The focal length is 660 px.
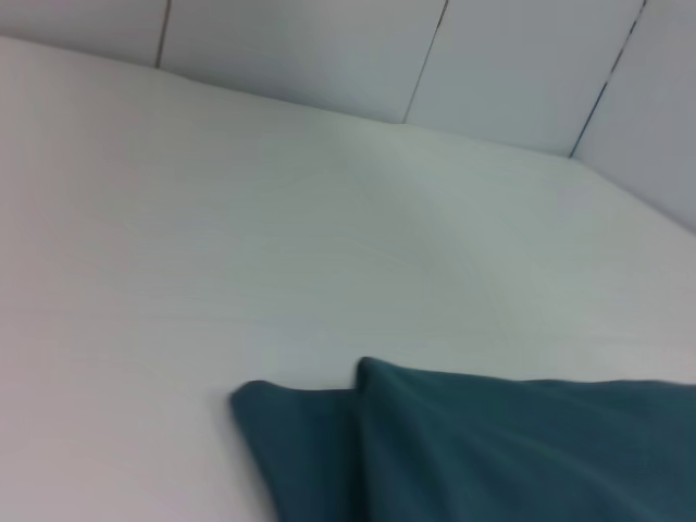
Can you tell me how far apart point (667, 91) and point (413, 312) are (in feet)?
2.78

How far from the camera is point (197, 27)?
2.941 feet

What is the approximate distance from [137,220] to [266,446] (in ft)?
0.81

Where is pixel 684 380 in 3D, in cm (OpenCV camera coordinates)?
(29.4, 9.8, 57.3)

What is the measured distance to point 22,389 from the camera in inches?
12.90

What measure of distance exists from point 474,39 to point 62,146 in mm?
703

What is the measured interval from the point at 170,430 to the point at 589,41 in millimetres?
1083

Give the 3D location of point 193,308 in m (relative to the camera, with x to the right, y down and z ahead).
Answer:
(-0.097, 0.028, 0.434)

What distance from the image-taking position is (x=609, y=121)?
48.29 inches

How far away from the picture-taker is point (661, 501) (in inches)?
16.25

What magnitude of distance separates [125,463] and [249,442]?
0.06 metres

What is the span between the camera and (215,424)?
34.9 cm

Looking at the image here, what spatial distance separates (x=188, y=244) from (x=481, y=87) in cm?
75.8

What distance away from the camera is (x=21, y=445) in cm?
29.8

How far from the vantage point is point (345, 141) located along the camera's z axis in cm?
89.9

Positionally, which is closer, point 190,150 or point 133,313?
point 133,313

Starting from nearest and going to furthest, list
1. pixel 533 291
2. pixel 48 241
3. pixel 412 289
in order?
pixel 48 241 → pixel 412 289 → pixel 533 291

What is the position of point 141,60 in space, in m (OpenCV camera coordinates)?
(-0.267, -0.276, 0.897)

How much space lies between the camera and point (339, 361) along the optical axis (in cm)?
43.2

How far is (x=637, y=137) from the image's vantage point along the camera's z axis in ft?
3.86

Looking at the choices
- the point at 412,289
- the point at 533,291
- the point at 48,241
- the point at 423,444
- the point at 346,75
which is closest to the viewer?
the point at 423,444

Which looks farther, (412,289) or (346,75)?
(346,75)

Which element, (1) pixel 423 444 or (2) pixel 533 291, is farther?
(2) pixel 533 291
